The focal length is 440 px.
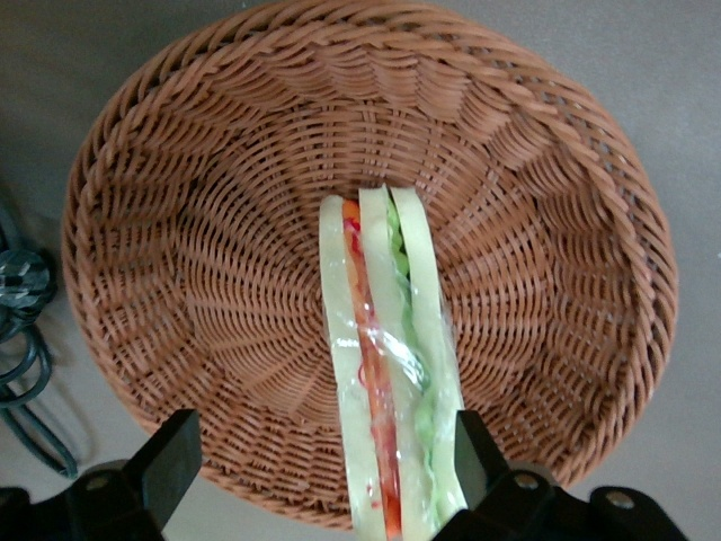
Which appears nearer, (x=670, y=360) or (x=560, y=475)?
(x=560, y=475)

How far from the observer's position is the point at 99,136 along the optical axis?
18.5 cm

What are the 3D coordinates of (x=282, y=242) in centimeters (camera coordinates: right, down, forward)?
(-4.4, -1.8, 23.7)

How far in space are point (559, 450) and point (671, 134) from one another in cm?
16.5

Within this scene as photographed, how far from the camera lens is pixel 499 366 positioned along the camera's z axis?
0.254 metres

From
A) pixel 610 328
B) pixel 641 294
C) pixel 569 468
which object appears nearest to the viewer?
pixel 641 294

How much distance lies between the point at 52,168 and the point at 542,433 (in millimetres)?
319

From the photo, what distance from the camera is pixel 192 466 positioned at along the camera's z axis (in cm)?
14.2

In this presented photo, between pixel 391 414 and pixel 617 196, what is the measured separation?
0.389 ft

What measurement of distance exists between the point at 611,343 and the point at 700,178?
9.0cm

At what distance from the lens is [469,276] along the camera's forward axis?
228 millimetres

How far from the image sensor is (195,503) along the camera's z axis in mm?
383

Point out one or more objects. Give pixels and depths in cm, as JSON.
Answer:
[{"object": "wrapped sandwich", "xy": [383, 361], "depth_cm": 17.7}, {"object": "basket", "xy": [203, 225], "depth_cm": 24.2}]

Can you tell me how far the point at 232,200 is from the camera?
0.761 ft

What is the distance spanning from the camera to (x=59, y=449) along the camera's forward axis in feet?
1.173

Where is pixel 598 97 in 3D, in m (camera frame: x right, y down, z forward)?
(0.107, -0.082, 0.198)

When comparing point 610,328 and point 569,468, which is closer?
point 610,328

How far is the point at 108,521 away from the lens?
0.088m
